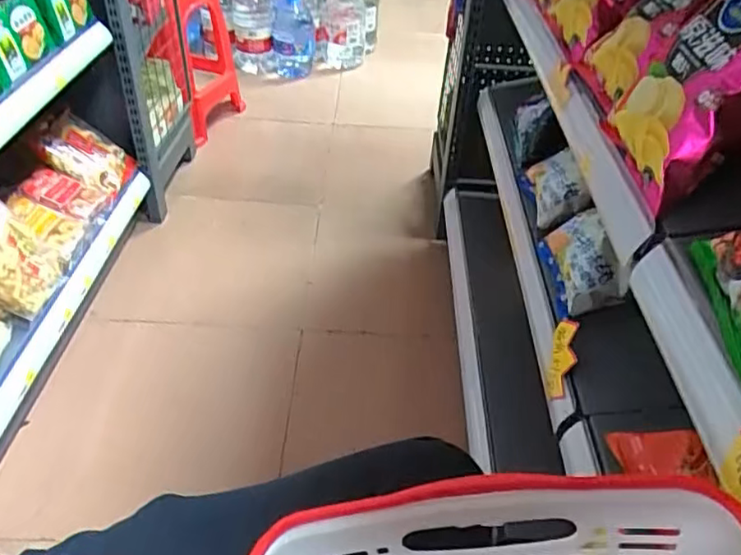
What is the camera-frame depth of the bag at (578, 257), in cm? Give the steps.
Edge pixels: (566, 221), (594, 309)
Real size parallel to the image plane ≈ 12.3 cm
Size in the image = √((594 − 566)² + (309 − 221)²) = 92 px
Focal length ≈ 620 px
Distance = focal length × real size / size in the image = 620 × 12.3 / 92 = 82.9 cm
